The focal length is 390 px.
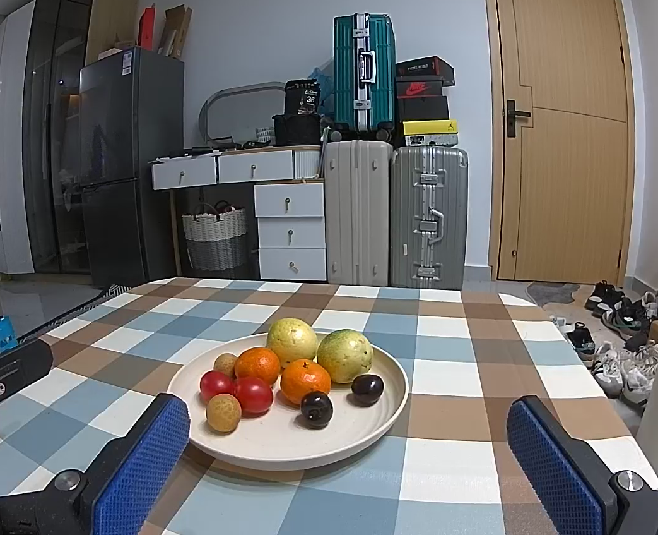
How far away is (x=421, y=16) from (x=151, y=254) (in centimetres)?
216.7

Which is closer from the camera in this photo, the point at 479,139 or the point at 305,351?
the point at 305,351

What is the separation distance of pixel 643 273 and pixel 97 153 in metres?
3.495

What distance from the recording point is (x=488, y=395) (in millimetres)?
314

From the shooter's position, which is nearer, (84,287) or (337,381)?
(337,381)

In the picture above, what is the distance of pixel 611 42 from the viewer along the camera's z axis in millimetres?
1657

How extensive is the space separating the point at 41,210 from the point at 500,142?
326.4 centimetres

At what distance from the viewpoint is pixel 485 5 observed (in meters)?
1.811

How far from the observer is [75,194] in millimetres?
2287

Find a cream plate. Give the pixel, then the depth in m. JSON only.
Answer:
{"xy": [387, 398], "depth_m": 0.307}

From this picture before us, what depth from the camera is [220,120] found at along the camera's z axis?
7.653 ft

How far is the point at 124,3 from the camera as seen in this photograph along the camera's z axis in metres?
2.129

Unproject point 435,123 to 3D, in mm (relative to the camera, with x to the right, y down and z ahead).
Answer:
(506, -701, 1736)

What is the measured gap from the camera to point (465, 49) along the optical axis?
1.923 m

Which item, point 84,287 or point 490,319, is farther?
point 84,287

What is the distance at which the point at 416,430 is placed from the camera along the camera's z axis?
27.5 cm

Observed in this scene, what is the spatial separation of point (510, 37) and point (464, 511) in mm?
2456

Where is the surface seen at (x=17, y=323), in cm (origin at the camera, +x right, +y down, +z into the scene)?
(-198.0, 30.8, 185.0)
